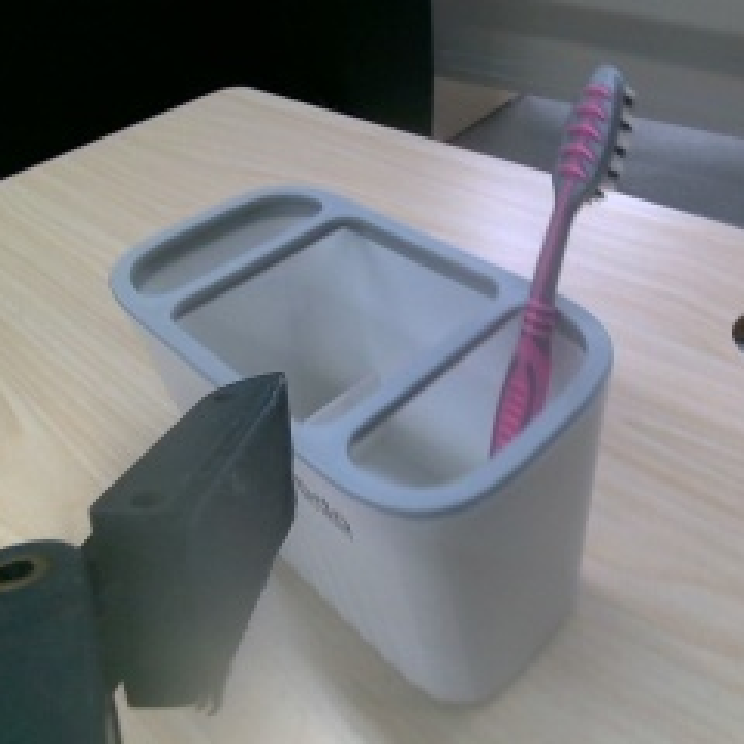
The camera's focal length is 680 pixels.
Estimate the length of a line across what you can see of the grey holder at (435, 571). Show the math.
True span ≈ 16.9 cm
Opposite edges: (213, 211), (575, 573)
Span in pixels = √((575 − 213)² + (573 − 211)²) = 512 px
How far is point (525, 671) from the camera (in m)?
0.22
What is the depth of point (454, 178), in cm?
47.8
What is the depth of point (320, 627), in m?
0.24
